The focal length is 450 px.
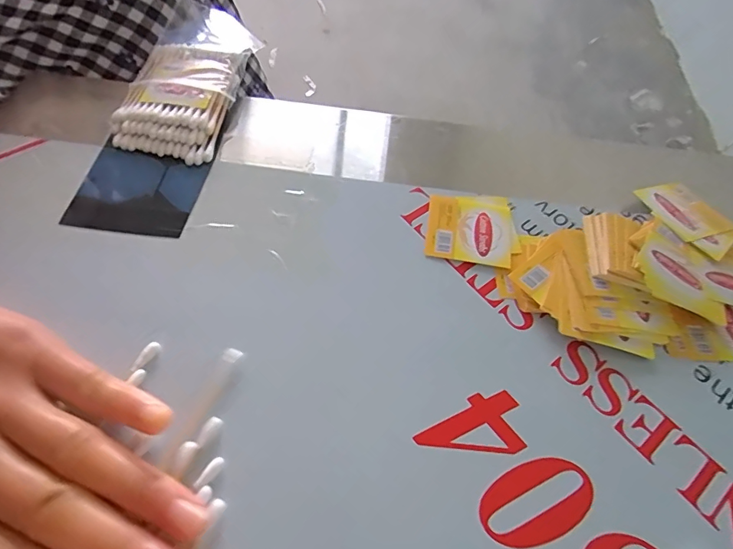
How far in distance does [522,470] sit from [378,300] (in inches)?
3.60

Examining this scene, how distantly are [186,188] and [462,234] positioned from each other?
5.81 inches

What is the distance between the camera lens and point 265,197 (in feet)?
0.785

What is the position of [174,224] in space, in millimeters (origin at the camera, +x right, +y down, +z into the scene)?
(-97, -25, 227)

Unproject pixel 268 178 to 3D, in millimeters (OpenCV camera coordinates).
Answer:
(-54, -53, 249)

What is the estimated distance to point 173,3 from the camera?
311 mm

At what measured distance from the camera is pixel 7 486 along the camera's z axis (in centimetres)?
14.1

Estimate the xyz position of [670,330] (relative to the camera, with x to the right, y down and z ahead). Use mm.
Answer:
(141, 26, 209)

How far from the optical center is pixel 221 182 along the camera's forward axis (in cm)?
24.3

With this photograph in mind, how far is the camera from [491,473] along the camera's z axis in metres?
0.171

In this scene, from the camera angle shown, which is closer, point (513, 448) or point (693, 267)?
point (513, 448)

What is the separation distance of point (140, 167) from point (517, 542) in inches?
9.87

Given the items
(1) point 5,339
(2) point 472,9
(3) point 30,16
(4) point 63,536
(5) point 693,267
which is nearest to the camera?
(4) point 63,536

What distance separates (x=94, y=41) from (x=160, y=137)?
12.2 centimetres

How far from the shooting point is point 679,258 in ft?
0.732

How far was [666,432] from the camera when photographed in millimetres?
186

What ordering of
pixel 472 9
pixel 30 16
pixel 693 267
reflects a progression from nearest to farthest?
pixel 693 267, pixel 30 16, pixel 472 9

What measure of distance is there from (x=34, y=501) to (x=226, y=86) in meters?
0.230

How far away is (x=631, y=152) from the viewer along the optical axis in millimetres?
1052

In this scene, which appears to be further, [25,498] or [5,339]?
[5,339]

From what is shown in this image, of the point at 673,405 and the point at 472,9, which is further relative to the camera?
the point at 472,9

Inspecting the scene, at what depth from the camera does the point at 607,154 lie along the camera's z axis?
110.2cm

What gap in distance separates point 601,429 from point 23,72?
0.404 m
